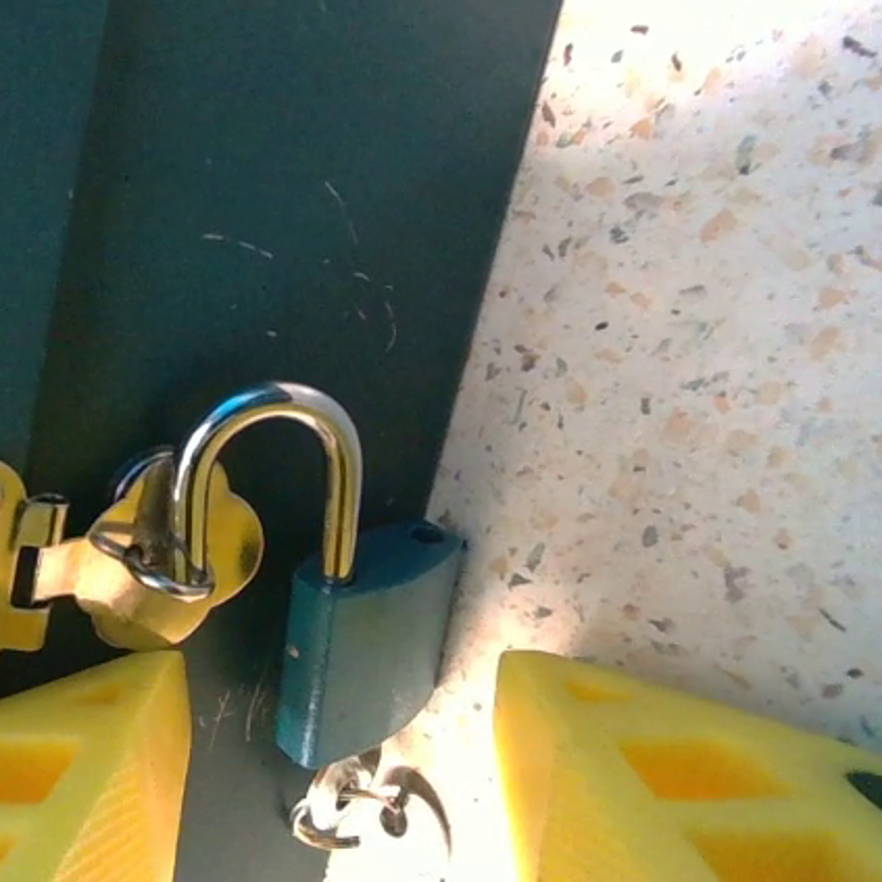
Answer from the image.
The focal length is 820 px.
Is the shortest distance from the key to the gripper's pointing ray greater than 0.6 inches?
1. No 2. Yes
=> 2
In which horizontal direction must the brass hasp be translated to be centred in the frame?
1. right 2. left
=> 1
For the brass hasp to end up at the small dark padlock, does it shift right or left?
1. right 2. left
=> 1
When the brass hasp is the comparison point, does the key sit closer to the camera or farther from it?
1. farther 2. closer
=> 1
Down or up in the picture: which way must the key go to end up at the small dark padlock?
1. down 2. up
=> 2
